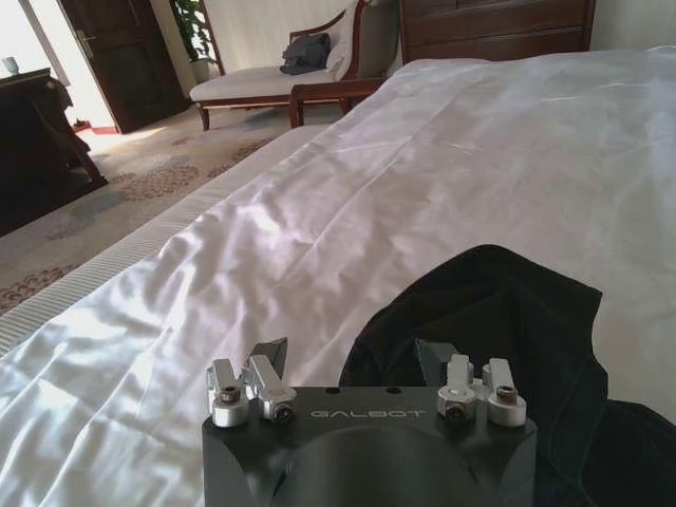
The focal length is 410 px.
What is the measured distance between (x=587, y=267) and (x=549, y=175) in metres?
0.215

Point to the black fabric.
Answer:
[507,350]

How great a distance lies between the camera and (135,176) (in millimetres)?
3062

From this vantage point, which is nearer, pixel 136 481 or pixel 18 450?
pixel 136 481

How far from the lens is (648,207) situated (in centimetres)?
49.7

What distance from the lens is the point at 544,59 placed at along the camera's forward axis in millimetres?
1168

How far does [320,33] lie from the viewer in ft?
10.769

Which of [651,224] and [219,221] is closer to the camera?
[651,224]

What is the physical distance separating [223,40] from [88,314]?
4245 mm

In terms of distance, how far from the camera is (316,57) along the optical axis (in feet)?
10.374

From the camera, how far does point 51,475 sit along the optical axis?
0.347 metres

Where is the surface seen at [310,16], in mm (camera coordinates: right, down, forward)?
(-199, -2072, 3533)

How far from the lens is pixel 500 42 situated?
8.464 ft

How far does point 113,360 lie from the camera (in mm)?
448

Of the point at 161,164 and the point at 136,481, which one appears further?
the point at 161,164

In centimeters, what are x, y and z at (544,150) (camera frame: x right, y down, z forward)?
(34.8, -17.6, 67.7)

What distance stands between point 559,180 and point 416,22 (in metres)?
2.606

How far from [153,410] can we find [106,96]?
15.271 feet
